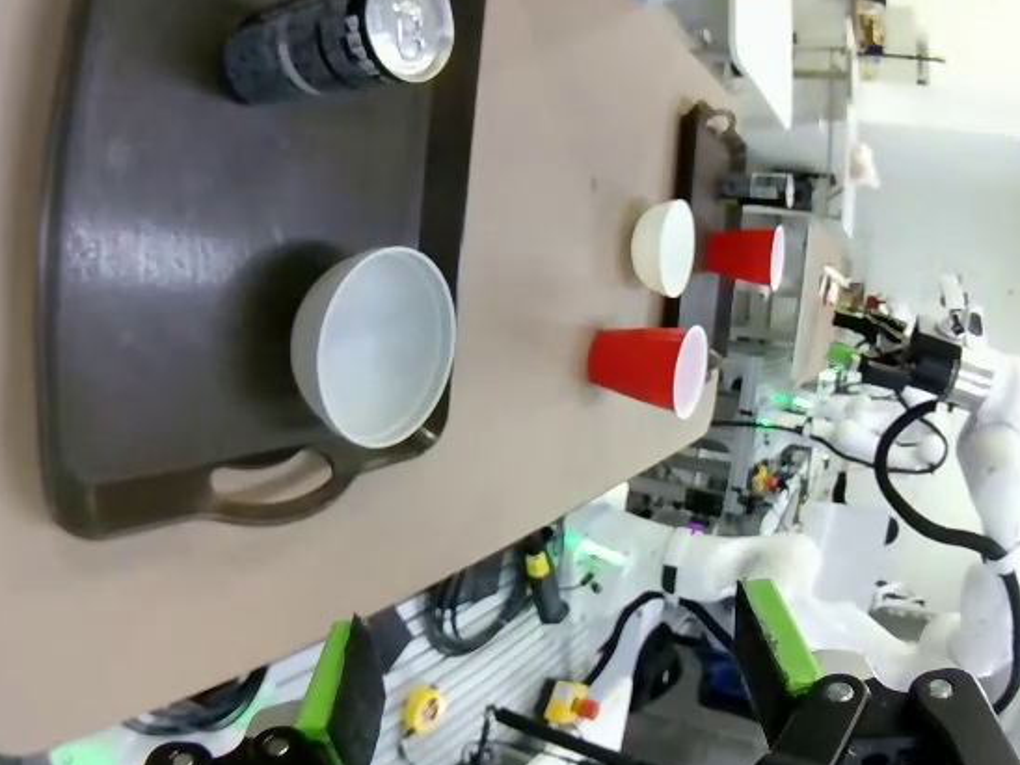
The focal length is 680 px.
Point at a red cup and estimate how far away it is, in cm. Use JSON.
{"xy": [646, 365], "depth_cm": 67.7}
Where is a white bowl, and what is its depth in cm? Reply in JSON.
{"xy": [373, 332], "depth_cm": 40.8}
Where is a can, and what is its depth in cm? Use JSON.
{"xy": [369, 30], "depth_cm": 23.8}
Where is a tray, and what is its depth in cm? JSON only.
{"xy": [200, 207], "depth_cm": 30.5}
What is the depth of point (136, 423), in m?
0.289
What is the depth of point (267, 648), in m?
0.379
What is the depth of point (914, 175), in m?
4.348
